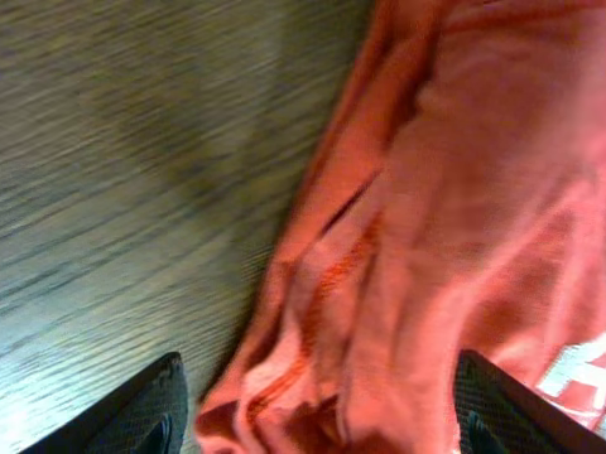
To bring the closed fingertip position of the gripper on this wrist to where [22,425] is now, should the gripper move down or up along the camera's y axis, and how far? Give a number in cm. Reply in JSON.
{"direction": "down", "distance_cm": 2.4}

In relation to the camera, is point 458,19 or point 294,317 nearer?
point 458,19

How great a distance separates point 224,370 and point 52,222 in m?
0.069

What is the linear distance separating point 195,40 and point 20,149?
4.8 centimetres

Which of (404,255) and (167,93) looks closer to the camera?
(167,93)

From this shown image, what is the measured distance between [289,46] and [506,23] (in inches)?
2.43

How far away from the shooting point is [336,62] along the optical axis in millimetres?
112

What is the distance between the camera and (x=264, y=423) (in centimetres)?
14.5

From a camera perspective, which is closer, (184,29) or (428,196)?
(184,29)

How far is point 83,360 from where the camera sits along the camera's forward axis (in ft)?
0.398

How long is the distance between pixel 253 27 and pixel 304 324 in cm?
8.9

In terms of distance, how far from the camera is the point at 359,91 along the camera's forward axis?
0.116m

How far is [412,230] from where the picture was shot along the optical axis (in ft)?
0.403

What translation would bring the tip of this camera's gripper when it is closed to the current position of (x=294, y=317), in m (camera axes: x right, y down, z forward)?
(-0.007, -0.005, 0.038)

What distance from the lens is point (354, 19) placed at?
110mm

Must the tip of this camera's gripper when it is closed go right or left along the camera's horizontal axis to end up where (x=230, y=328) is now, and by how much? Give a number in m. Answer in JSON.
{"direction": "left", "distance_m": 0.027}

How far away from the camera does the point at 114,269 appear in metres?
0.114

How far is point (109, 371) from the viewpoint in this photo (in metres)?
0.125

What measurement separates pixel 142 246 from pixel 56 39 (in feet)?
0.173

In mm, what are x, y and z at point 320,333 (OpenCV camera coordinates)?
(6, 36, 137)

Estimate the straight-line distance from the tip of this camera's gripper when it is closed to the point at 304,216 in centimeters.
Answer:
4.7

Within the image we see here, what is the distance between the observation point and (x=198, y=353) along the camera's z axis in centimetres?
13.3

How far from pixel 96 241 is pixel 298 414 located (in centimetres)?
9.0

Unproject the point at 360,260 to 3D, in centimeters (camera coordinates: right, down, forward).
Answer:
(1.9, 1.1, 13.1)

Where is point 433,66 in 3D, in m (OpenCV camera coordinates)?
(0.038, -0.047, 0.117)
